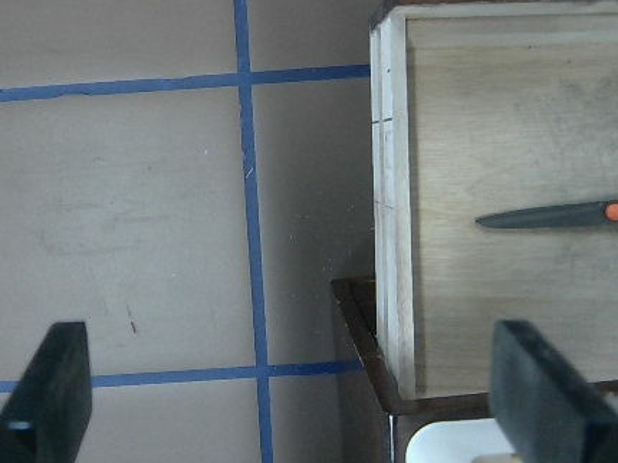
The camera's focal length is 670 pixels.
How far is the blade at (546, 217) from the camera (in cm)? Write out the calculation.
Physical size ≈ 7.3 cm
Endpoints: (479, 224), (602, 212)
Size in the image = √((602 - 479)² + (224 - 212)²) = 124 px
Depth = focal length · physical size / size in the image = 670 · 7.3 / 124 = 39.4 cm
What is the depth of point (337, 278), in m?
0.54
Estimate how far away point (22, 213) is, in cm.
53.2
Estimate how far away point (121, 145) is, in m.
0.52
